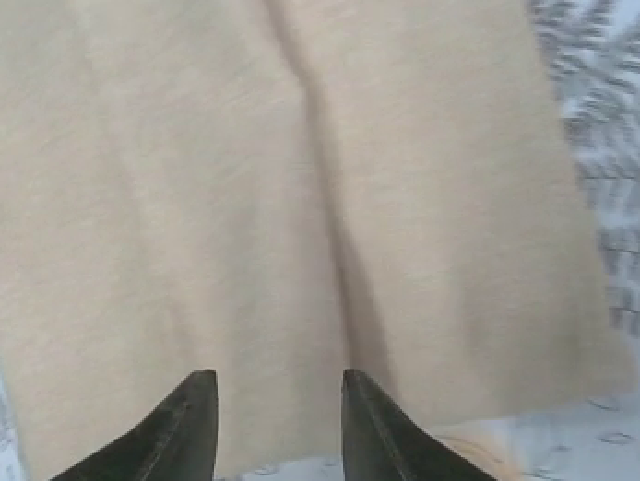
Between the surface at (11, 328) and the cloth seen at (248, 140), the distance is 14 centimeters.
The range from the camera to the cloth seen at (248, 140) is 27 centimeters.
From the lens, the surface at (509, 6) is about 24 centimeters away.
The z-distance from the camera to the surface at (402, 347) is 25 centimeters.
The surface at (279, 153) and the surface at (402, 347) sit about 8 centimeters from each other.
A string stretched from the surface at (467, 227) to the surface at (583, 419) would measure 7 centimeters.
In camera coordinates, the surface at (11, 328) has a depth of 31 centimeters.
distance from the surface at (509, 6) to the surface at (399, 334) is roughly 11 centimeters
